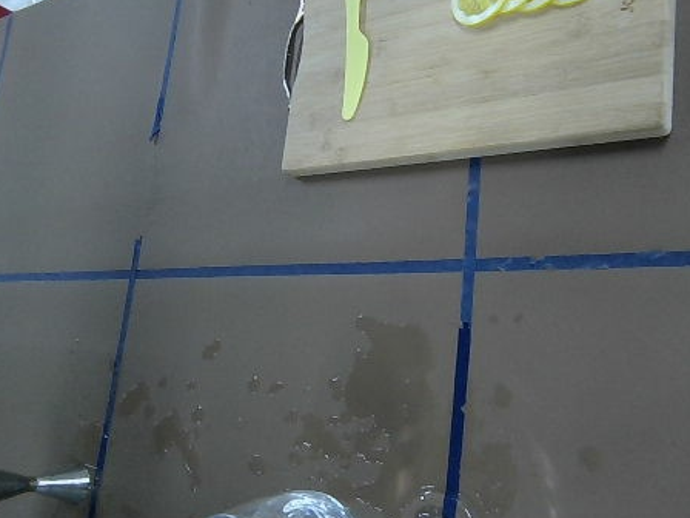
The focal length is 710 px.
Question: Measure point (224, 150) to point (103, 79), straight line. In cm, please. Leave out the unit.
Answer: 26.6

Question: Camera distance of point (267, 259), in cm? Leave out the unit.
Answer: 64.9

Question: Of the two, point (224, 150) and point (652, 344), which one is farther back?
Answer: point (224, 150)

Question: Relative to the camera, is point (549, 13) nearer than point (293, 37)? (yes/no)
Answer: yes

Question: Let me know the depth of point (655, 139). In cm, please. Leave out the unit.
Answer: 45.4

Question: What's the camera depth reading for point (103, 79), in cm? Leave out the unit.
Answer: 88.7

